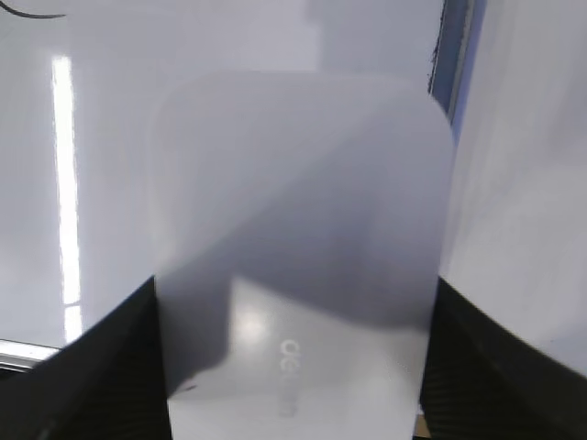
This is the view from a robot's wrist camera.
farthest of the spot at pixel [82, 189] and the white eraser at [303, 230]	spot at pixel [82, 189]
